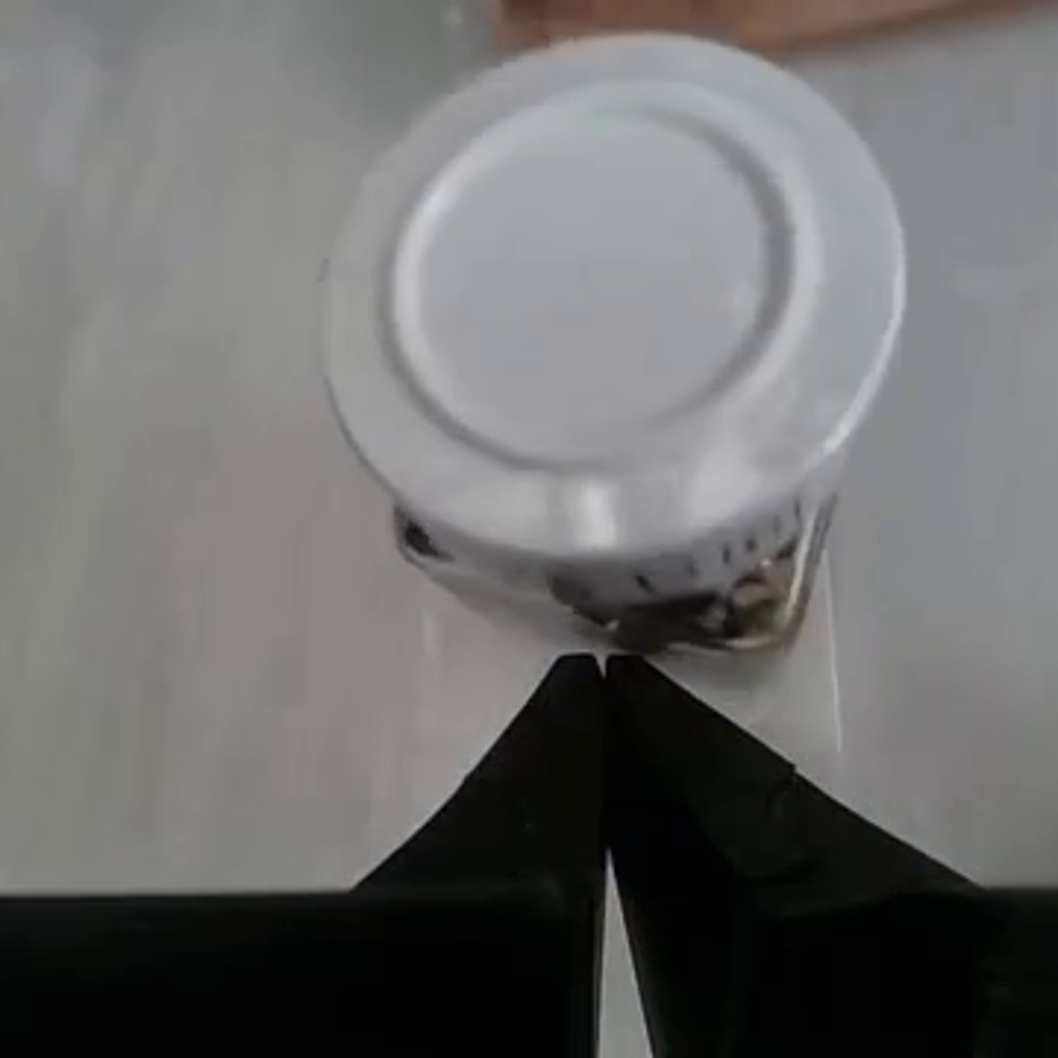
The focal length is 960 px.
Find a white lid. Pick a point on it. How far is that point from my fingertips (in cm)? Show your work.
Where the fingertips would meet: pixel (613, 696), depth ≈ 10.9 cm
White lid: pixel (615, 277), depth ≈ 7.4 cm
Forward = object depth - fingertip depth = 7.4 - 10.9 = -3.5 cm
Right of the fingertips ≈ -0.3 cm
Down from the fingertips ≈ -3.8 cm
Straight-line distance = sqrt(forward^2 + right^2 + down^2) = sqrt((-3.5)^2 + (-0.3)^2 + (-3.8)^2) = 5.2 cm
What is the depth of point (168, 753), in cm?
18.6
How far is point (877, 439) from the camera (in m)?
0.17
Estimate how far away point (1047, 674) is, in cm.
15.6
